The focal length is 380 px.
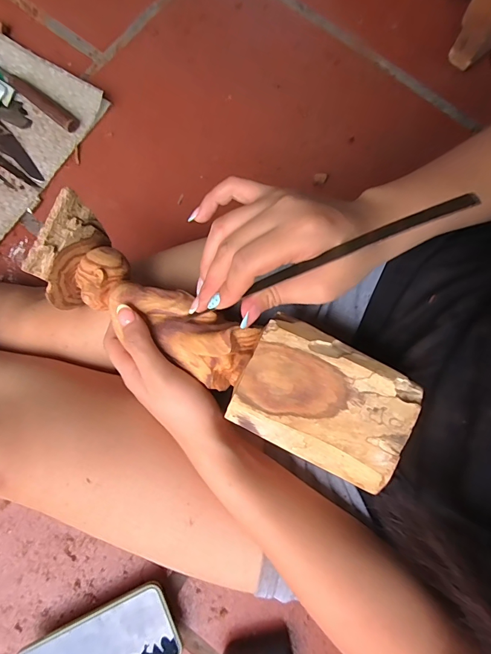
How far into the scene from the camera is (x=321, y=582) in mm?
256

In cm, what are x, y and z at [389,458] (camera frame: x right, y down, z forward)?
(9.0, 8.3, 24.3)

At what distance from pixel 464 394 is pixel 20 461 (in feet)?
1.03

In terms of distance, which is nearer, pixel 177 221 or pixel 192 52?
pixel 177 221

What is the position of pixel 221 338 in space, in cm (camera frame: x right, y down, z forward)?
(-1.7, 0.8, 26.4)

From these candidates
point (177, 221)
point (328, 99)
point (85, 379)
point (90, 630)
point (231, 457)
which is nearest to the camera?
point (231, 457)

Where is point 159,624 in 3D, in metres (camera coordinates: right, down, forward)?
(-0.090, 0.308, 0.393)

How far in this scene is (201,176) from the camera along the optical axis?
507mm

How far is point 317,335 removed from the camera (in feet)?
0.86

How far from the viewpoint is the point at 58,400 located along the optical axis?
29.8cm

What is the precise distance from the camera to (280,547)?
0.861 ft

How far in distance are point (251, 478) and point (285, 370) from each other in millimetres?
84

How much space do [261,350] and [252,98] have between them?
1.473 feet

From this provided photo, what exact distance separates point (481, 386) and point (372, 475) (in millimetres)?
85

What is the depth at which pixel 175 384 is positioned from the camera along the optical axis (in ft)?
0.87

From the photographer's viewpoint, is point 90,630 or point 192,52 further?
point 192,52

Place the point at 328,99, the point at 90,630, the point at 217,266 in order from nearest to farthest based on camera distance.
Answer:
the point at 217,266
the point at 90,630
the point at 328,99

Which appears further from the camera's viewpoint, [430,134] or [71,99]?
[430,134]

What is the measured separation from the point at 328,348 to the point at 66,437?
0.21 metres

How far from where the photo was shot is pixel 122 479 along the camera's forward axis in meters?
0.29

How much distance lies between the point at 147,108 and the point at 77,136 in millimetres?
107

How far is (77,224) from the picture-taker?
0.971 ft

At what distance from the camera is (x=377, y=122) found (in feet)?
1.82
